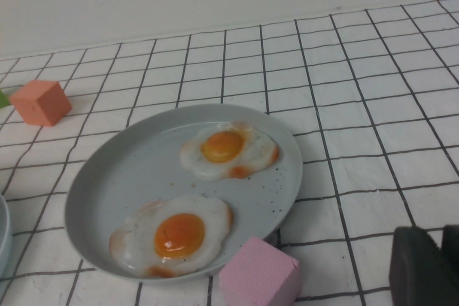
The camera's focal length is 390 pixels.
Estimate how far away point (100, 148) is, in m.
0.340
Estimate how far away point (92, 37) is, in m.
0.539
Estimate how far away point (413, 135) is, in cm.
33.2
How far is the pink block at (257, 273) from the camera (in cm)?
21.7
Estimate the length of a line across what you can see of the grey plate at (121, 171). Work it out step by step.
Physical size ≈ 18.4 cm
Opposite edges: (87, 261), (280, 121)
Apparent size = √((280 - 87)² + (261 - 121)²) = 238 px
